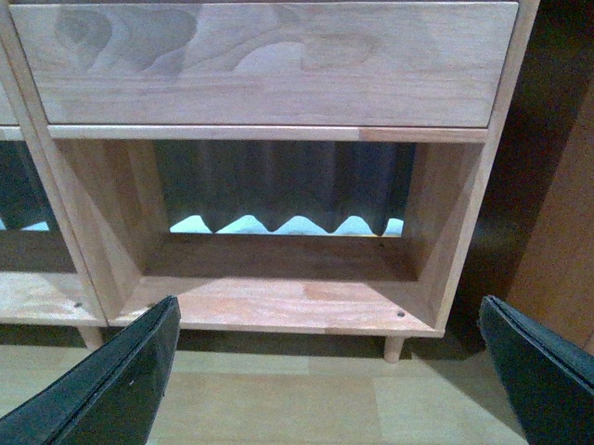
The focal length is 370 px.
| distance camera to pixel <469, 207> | 48 centimeters. |
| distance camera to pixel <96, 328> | 66 centimeters. |
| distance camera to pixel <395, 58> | 38 centimeters. |
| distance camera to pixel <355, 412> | 64 centimeters. |
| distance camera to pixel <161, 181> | 82 centimeters. |
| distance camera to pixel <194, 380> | 70 centimeters. |
